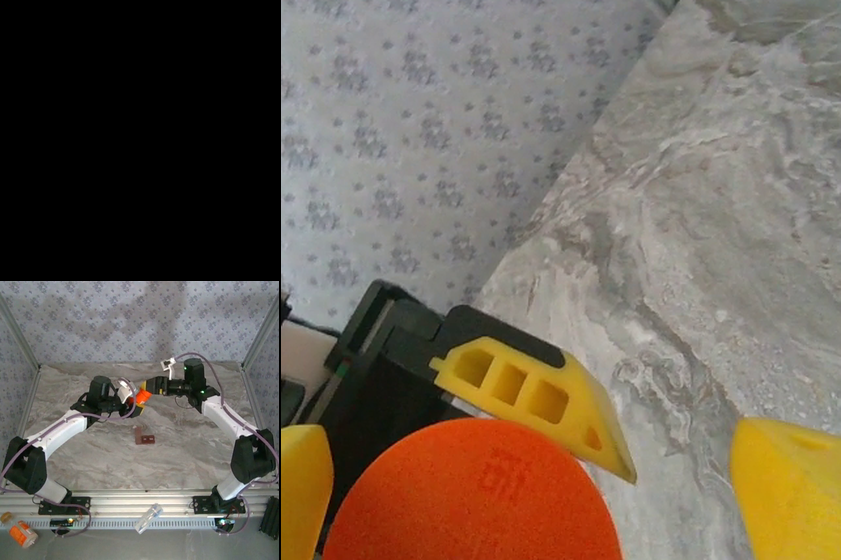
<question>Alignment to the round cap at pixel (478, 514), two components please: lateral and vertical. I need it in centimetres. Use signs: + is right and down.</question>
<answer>-0.9, +0.2</answer>
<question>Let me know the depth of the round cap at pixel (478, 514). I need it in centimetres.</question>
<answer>8.2</answer>
